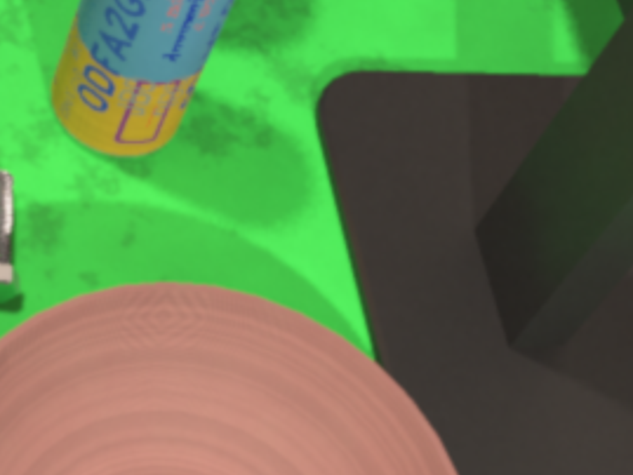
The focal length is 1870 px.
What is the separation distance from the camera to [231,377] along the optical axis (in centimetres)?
67.4

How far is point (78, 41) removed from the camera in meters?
0.702

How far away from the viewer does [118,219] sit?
0.725 m

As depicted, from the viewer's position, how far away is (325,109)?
77.5 cm

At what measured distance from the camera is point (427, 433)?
0.656 metres

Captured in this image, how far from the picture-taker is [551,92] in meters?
0.821

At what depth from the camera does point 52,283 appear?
70.0 centimetres

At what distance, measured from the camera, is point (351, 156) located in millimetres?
766

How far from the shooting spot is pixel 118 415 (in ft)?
2.180
